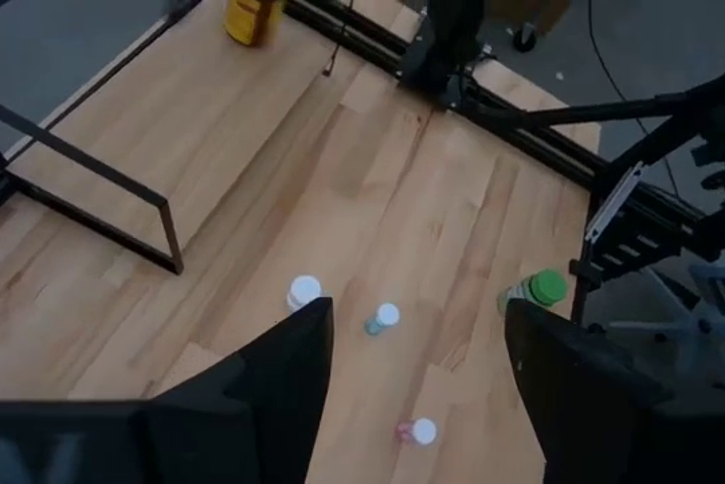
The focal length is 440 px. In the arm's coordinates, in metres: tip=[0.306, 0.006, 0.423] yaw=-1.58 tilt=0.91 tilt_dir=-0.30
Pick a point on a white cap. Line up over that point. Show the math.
White cap: pixel (424, 430)
Spot straight below the gripper: (261, 449)
Gap right in the picture ~ 0.164 m
Gap up in the picture ~ 0.019 m
Picture right, in the arm's axes = (cos(yaw), sin(yaw)) = (cos(-1.58), sin(-1.58)) = (-0.009, -1.000)
Picture up, in the arm's axes = (-sin(yaw), cos(yaw)) = (1.000, -0.009)
Move = gap right * picture right + gap up * picture up = 0.164 * (-0.009, -1.000) + 0.019 * (1.000, -0.009) = (0.018, -0.164) m
New position = tip + move = (0.306, 0.006) + (0.018, -0.164) = (0.324, -0.158) m
Length of the move = sqrt(0.018**2 + (-0.164)**2) = 0.165 m
Lined up to begin with (within 0.02 m)? 0.165 >= 0.02, so no
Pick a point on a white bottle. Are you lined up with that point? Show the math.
White bottle: pixel (310, 284)
Spot straight below the gripper: (261, 449)
Gap right in the picture ~ 0.025 m
Gap up in the picture ~ 0.164 m
Picture right, in the arm's axes = (cos(yaw), sin(yaw)) = (cos(-1.58), sin(-1.58)) = (-0.009, -1.000)
Picture up, in the arm's axes = (-sin(yaw), cos(yaw)) = (1.000, -0.009)
Move = gap right * picture right + gap up * picture up = 0.025 * (-0.009, -1.000) + 0.164 * (1.000, -0.009) = (0.164, -0.026) m
New position = tip + move = (0.306, 0.006) + (0.164, -0.026) = (0.470, -0.020) m
Length of the move = sqrt(0.164**2 + (-0.026)**2) = 0.166 m
Lined up (within 0.02 m)? 0.166 >= 0.02, so no
